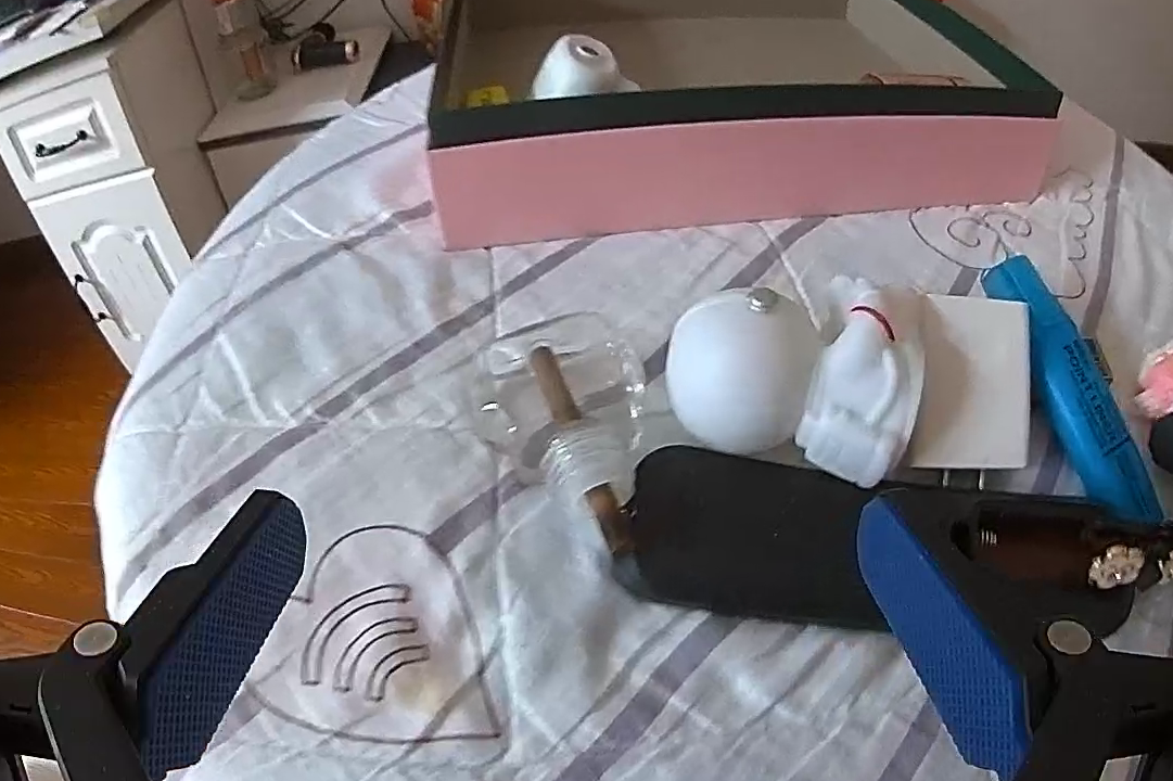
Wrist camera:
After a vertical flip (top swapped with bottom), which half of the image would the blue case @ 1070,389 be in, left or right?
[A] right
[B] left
A
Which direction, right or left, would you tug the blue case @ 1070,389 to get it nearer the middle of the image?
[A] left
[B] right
A
